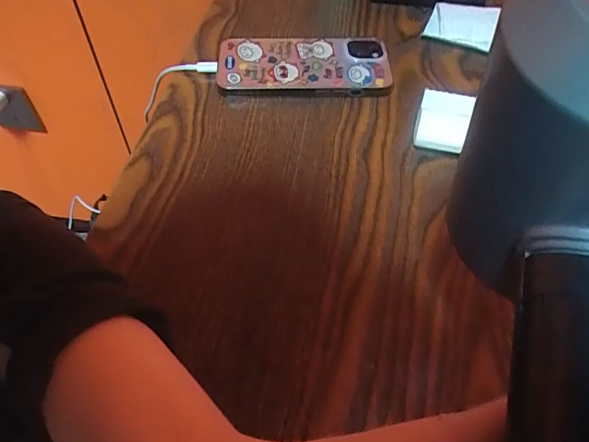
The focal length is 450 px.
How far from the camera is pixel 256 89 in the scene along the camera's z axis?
355mm

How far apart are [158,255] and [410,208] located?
0.540ft

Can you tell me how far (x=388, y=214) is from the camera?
0.29 metres

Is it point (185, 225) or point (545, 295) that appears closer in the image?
point (545, 295)

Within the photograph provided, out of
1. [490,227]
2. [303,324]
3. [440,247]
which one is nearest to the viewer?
[490,227]

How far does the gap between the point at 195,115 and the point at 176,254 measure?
0.12 metres

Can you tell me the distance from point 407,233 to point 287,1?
27.4 centimetres

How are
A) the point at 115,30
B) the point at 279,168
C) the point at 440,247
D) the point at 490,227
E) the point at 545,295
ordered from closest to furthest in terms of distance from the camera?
the point at 545,295 → the point at 490,227 → the point at 440,247 → the point at 279,168 → the point at 115,30

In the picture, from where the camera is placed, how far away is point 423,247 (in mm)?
278

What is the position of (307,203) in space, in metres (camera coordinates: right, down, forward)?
(0.009, -0.012, 0.300)

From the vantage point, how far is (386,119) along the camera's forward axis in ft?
1.12

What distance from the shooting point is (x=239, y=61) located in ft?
1.19

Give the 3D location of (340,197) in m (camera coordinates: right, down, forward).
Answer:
(0.031, -0.016, 0.303)

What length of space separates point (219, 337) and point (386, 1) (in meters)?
0.35

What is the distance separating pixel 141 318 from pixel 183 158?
0.16 meters

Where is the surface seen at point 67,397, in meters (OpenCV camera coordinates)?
(-0.080, 0.062, 0.158)

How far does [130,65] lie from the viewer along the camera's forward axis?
97.4 centimetres

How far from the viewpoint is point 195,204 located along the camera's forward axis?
304mm

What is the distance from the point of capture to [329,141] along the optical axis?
33.1 cm

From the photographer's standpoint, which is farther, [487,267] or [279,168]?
[279,168]

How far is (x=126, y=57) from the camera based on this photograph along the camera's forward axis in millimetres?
961

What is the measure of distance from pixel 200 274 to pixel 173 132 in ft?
0.41
